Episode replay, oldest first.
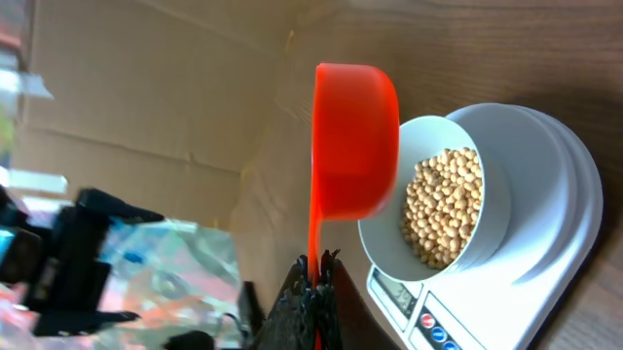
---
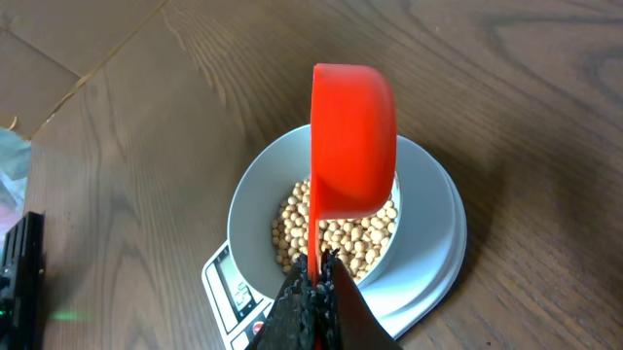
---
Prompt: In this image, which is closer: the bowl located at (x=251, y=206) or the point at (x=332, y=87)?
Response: the point at (x=332, y=87)

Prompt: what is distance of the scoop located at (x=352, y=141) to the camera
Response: 97 millimetres

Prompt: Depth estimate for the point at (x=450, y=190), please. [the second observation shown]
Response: 204 millimetres

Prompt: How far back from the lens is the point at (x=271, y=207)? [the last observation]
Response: 245 millimetres

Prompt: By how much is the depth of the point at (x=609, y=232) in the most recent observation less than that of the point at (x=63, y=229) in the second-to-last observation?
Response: 119 millimetres

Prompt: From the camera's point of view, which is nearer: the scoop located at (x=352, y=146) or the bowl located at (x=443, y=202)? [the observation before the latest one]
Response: the scoop

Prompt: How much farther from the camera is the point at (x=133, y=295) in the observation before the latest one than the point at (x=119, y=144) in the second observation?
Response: 518 millimetres

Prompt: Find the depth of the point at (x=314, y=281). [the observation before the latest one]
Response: 85 millimetres

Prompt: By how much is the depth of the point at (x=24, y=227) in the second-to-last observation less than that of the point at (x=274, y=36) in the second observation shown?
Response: 188 millimetres

